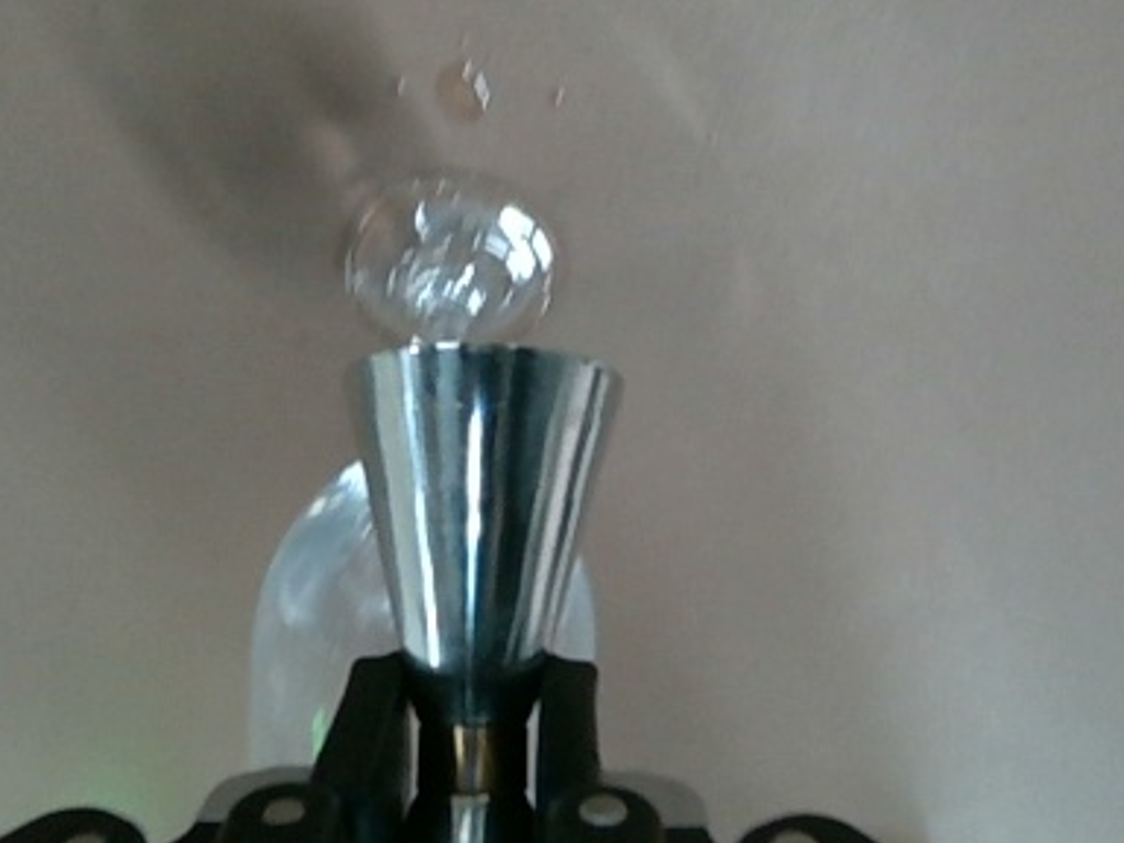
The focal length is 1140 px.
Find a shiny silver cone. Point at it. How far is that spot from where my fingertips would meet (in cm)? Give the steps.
Where the fingertips would meet: at (470, 772), depth: about 16.4 cm
Shiny silver cone: at (478, 434), depth: about 14.3 cm
Ahead = object depth - fingertip depth = 14.3 - 16.4 = -2.1 cm
Right of the fingertips: about 0.2 cm
Down from the fingertips: about -5.1 cm
Distance = sqrt(ahead^2 + right^2 + down^2) = sqrt((-2.1)^2 + 0.2^2 + (-5.1)^2) = 5.5 cm
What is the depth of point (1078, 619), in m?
0.494
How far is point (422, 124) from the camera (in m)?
0.333
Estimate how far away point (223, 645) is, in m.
0.488
